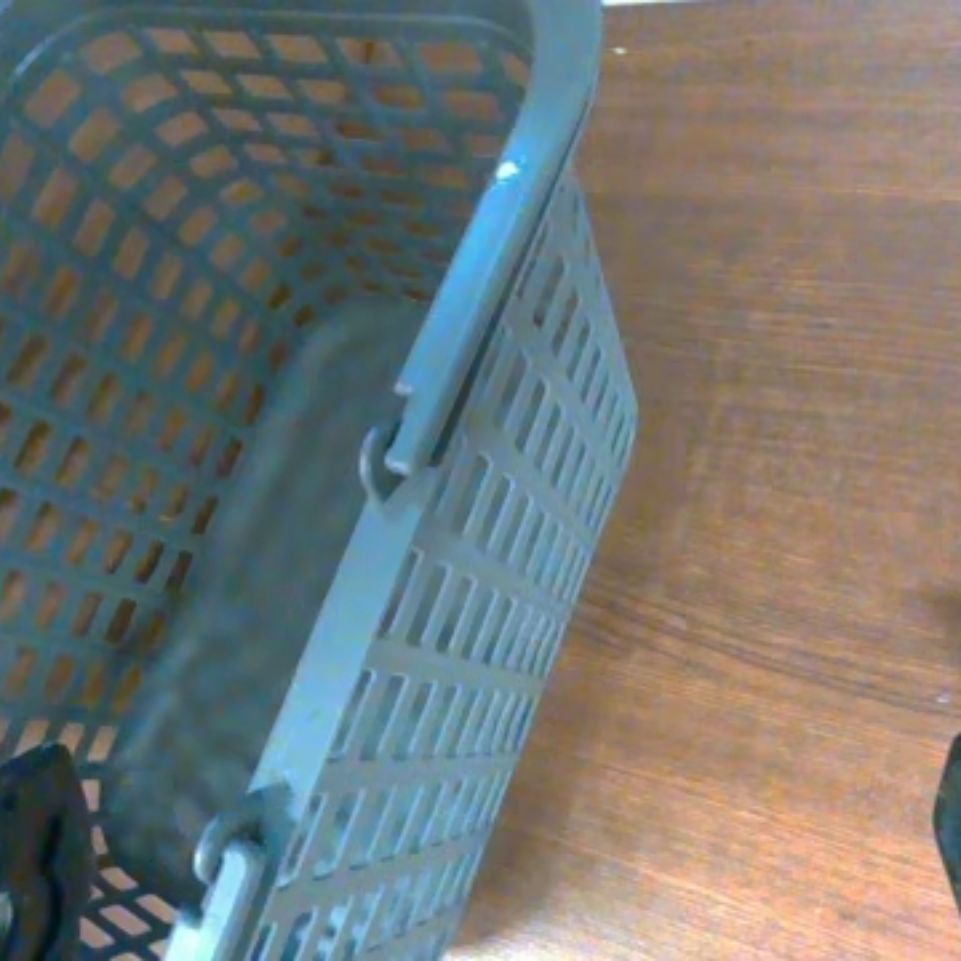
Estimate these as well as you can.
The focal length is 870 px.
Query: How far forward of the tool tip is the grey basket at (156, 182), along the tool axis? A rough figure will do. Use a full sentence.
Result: To be level with the grey basket at (156, 182), the gripper must still advance 37 centimetres.
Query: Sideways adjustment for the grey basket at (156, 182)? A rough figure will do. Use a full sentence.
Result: Laterally, the grey basket at (156, 182) lies away from the gripper tips by 18 centimetres left.
